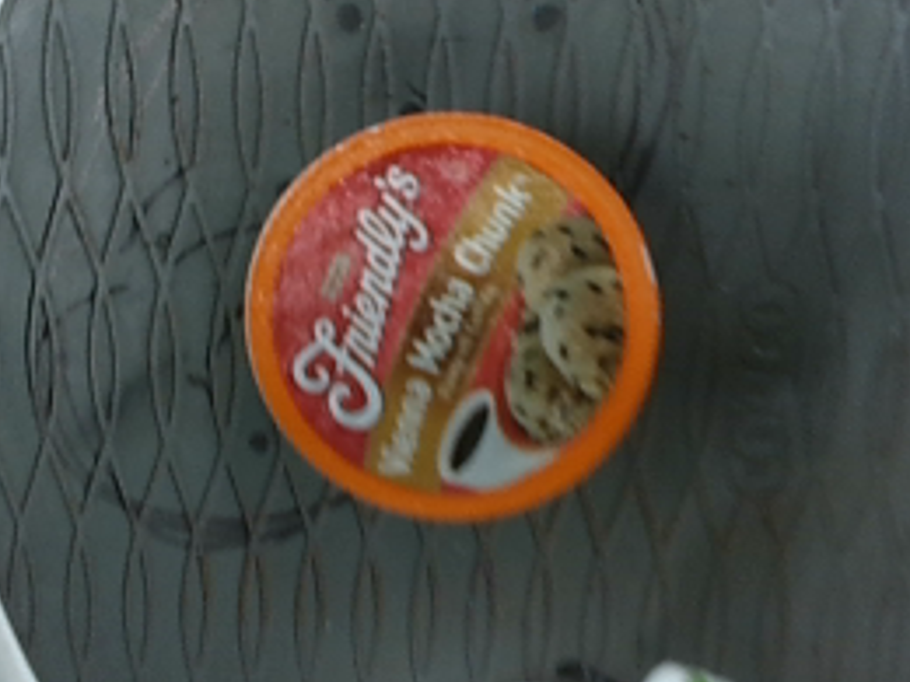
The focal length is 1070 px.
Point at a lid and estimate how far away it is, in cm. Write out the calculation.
Pixel: (453, 299)
Opposite edges: (250, 316), (659, 316)
Span in the image = 659 - 250 = 409 px
Real span: about 5.0 cm
Distance = focal length * real span / span in the image = 1070 * 5.0 / 409 = 13.1 cm
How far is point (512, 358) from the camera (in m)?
0.131
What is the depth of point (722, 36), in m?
0.165
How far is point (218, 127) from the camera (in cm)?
17.1
